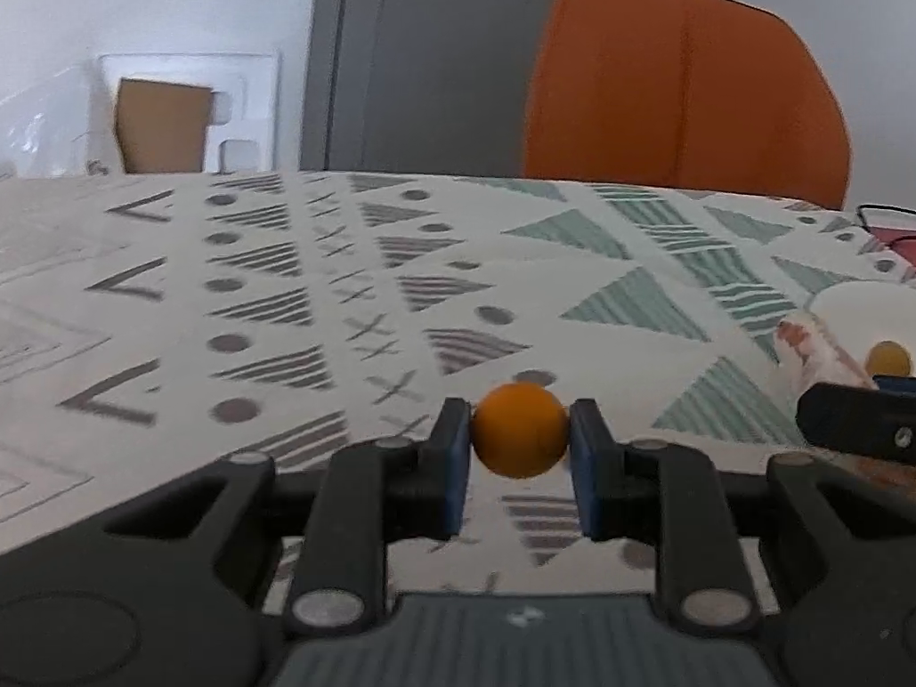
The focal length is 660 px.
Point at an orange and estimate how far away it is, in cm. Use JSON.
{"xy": [518, 424], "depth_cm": 14.3}
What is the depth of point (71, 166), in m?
1.18
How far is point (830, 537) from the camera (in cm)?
7.0
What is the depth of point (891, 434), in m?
0.13
